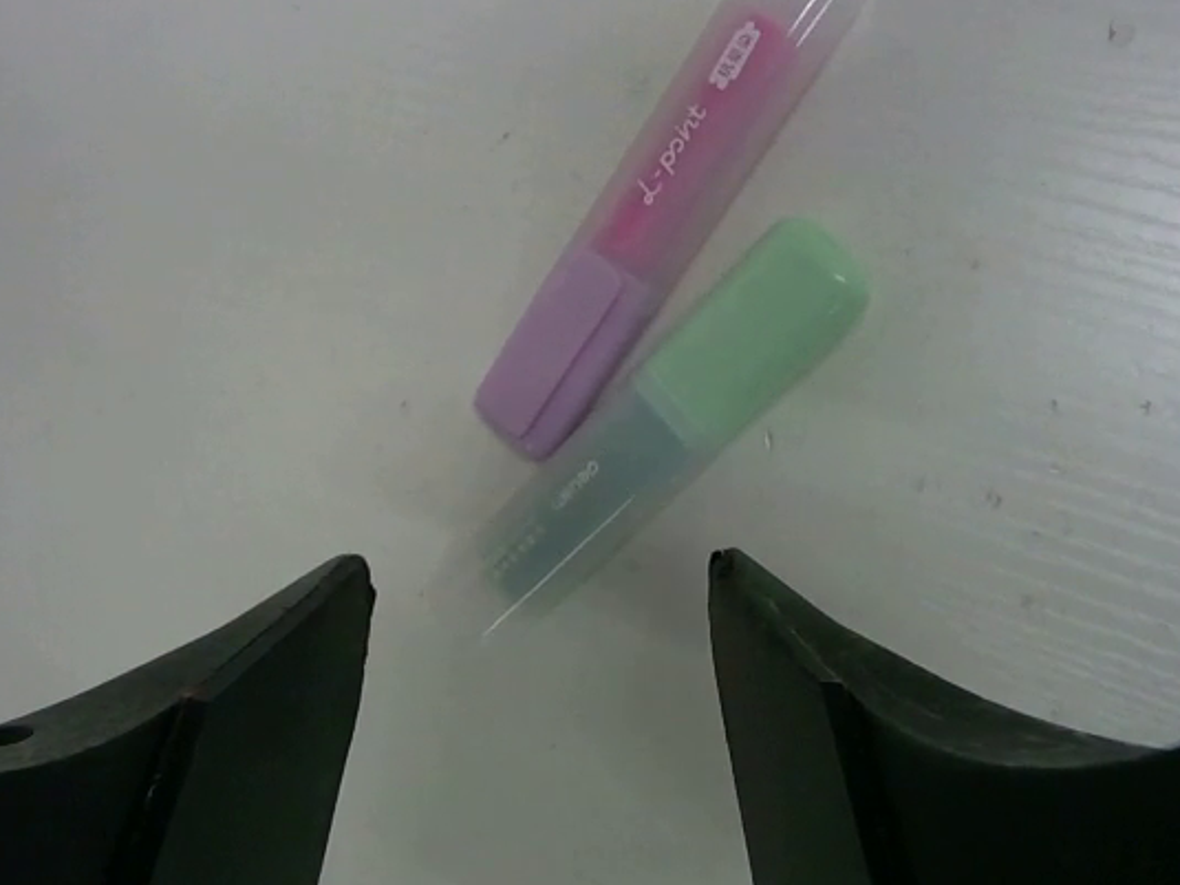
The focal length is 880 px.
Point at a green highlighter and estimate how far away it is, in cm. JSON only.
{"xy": [792, 296], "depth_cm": 16.0}
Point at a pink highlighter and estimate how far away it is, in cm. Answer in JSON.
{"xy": [792, 5], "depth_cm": 17.0}
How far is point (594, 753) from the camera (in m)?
0.195
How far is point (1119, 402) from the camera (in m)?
0.152
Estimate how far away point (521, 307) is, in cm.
20.0
